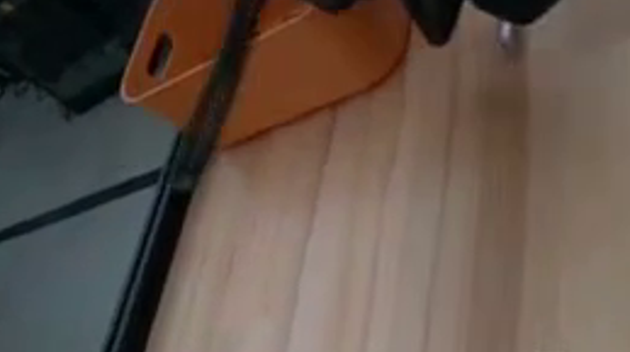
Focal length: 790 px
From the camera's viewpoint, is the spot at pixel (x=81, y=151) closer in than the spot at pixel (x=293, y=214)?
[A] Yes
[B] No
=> B
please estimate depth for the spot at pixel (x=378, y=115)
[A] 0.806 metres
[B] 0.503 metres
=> B
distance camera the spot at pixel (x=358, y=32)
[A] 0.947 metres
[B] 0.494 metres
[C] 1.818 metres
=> B
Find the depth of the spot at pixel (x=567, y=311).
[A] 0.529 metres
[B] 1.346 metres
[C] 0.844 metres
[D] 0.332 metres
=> D
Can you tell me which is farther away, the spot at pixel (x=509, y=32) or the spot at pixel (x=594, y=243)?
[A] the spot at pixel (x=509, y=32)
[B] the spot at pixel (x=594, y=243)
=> A
